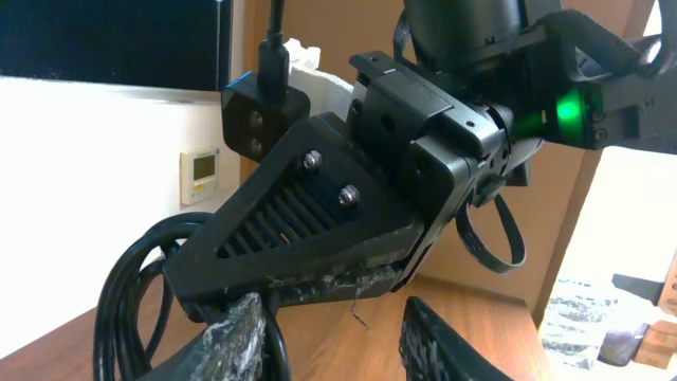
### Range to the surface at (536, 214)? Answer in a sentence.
The z-distance from the camera to the surface at (536, 214) is 77.2 cm.

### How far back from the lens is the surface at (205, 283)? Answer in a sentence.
The surface at (205, 283) sits 10.5 cm from the camera.

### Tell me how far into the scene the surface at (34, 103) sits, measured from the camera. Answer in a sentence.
By my estimate, the surface at (34, 103) is 47.8 cm from the camera.

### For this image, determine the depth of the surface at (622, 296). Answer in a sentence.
From where the picture was taken, the surface at (622, 296) is about 170.2 cm away.

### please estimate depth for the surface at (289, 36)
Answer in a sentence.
The image puts the surface at (289, 36) at a depth of 86.0 cm.

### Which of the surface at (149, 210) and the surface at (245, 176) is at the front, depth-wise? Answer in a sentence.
For the surface at (149, 210) versus the surface at (245, 176), closer to the camera is the surface at (149, 210).

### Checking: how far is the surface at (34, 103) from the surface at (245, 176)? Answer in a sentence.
A straight line from the surface at (34, 103) to the surface at (245, 176) would be 54.7 cm long.

